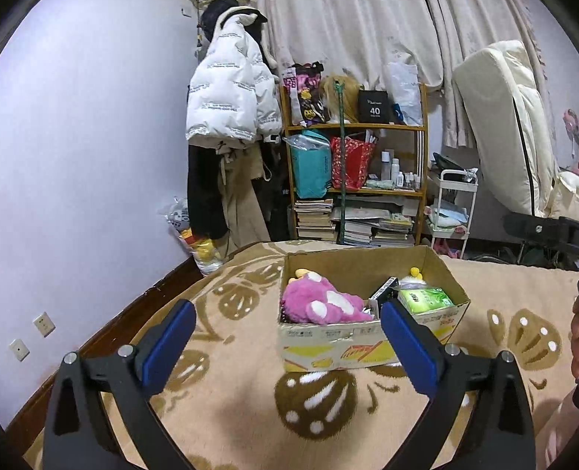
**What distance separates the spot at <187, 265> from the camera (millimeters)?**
approx. 1274mm

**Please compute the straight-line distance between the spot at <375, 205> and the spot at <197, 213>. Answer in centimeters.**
approx. 90.4cm

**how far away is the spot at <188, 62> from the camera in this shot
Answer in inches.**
approx. 39.9in

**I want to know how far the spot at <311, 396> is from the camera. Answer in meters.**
approx. 0.243m

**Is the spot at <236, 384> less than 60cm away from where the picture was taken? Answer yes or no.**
yes

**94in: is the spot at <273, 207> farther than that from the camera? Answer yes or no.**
no

